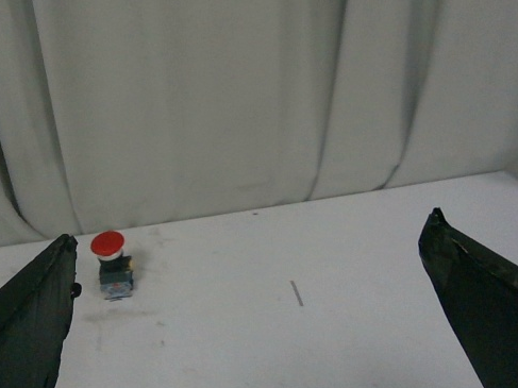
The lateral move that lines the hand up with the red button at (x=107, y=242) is 10.9 cm left.
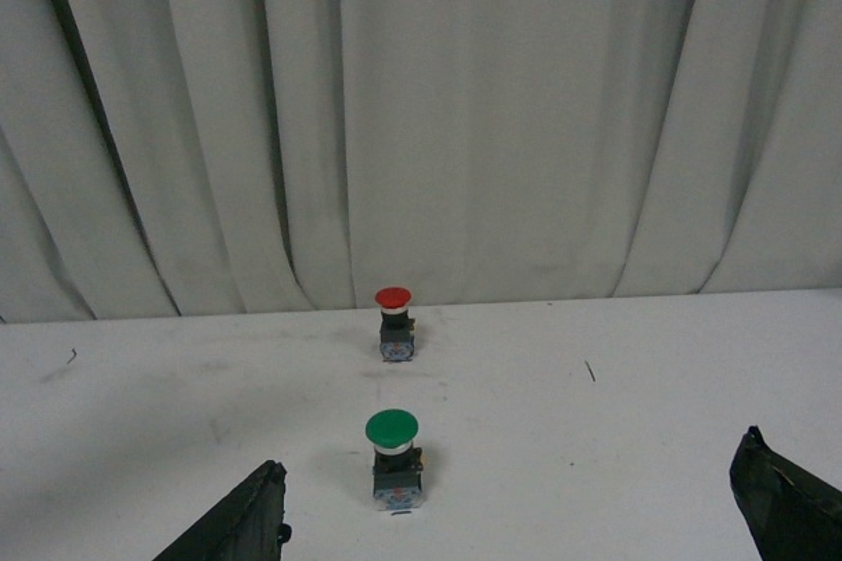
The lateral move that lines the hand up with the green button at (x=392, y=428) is 4.5 cm left.
